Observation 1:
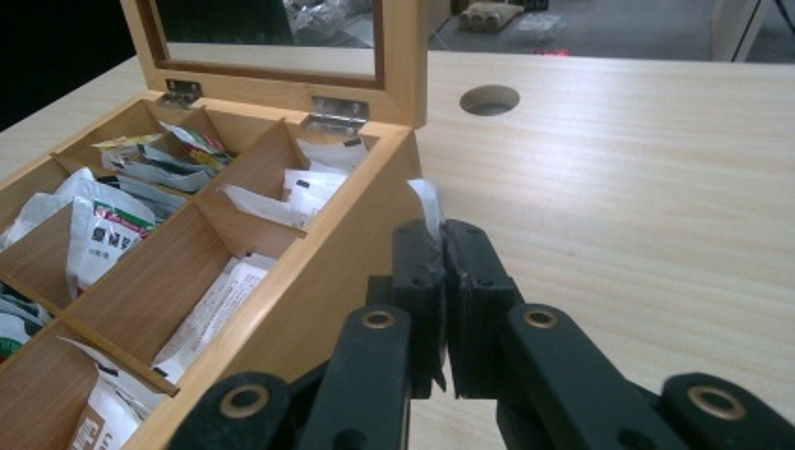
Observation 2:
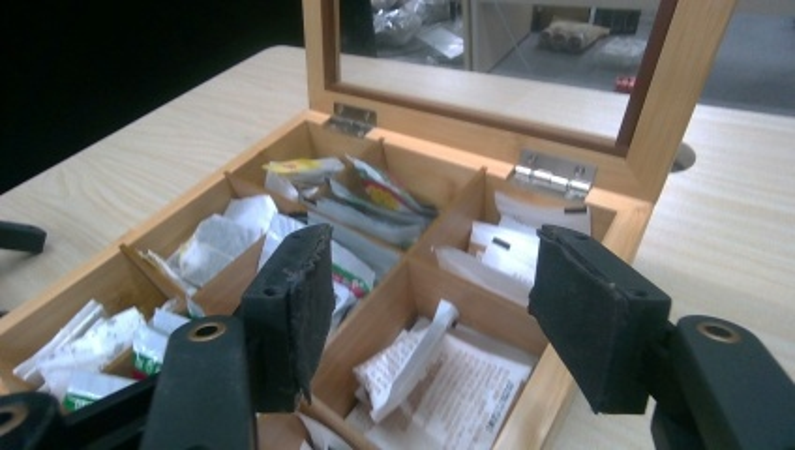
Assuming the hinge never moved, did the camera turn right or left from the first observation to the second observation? left
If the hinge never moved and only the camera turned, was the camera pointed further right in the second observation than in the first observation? no
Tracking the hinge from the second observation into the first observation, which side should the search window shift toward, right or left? left
